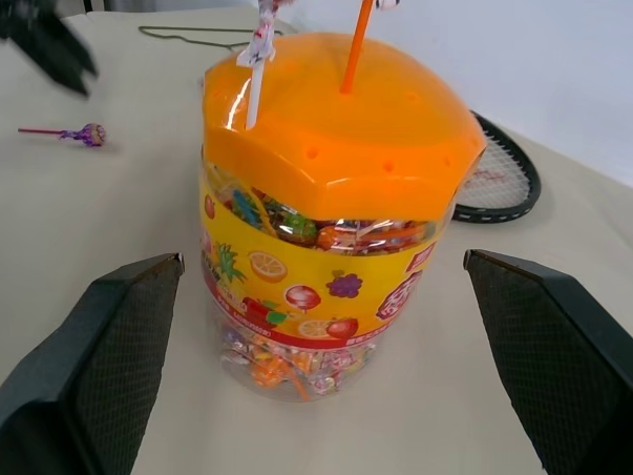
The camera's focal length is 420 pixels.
The point at (573, 321) is how far from the camera? [cm] Roughly is fine. 7 cm
The point at (328, 186) is how far from the camera? [cm] Roughly is fine. 16 cm
The point at (244, 253) is how far from the camera? [cm] Roughly is fine. 21 cm
The point at (363, 118) is how far from the camera? [cm] Roughly is fine. 17 cm
The point at (2, 17) is how far from the camera? [cm] Roughly is fine. 33 cm
The point at (502, 353) is how far from the camera? [cm] Roughly is fine. 9 cm
How far back from the lens is the point at (293, 171)? [cm] Roughly is fine. 16 cm
Find the real distance, not the image one, between the point at (2, 17) and the point at (293, 171). [cm] Roughly is fine. 34 cm
